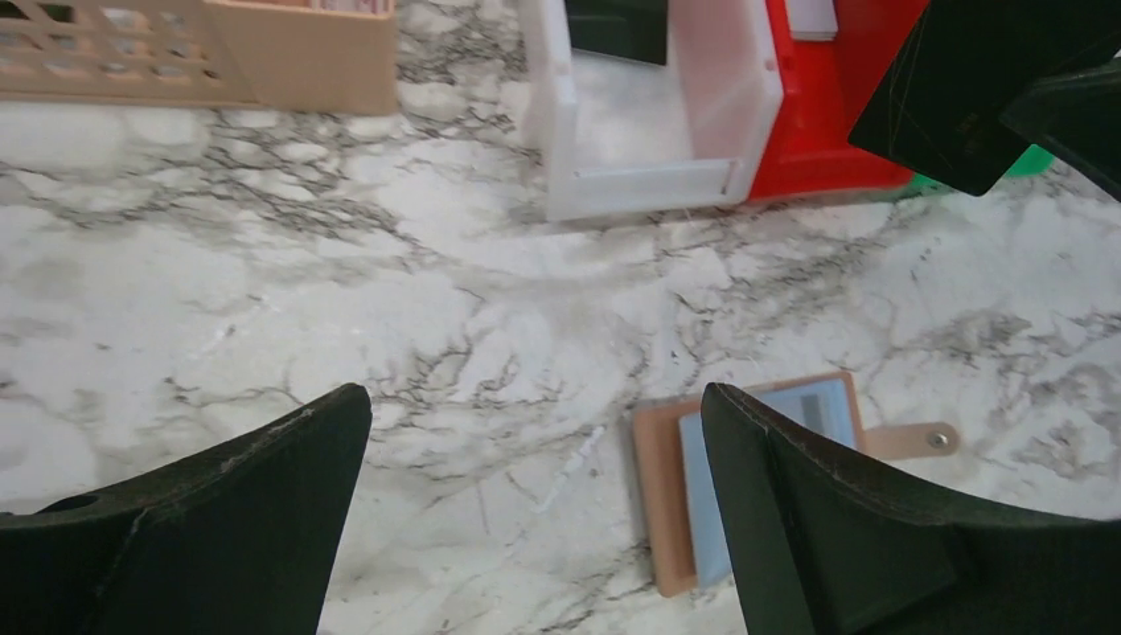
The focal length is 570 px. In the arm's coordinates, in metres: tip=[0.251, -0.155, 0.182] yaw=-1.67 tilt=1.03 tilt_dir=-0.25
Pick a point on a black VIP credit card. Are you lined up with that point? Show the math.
Black VIP credit card: at (986, 45)
Going straight down, the gripper lands at: (474, 402)
Offset right in the picture ~ 0.140 m
Offset up in the picture ~ 0.109 m
Picture right, in the arm's axes = (cos(yaw), sin(yaw)) = (cos(-1.67), sin(-1.67)) = (-0.099, -0.995)
Picture up, in the arm's axes = (-sin(yaw), cos(yaw)) = (0.995, -0.099)
Move = offset right * picture right + offset up * picture up = 0.140 * (-0.099, -0.995) + 0.109 * (0.995, -0.099) = (0.095, -0.150) m
New position = tip + move = (0.251, -0.155) + (0.095, -0.150) = (0.346, -0.305) m
Length of the move = sqrt(0.095**2 + (-0.150)**2) = 0.178 m
Lined up (within 0.02 m)? 0.178 >= 0.02, so no
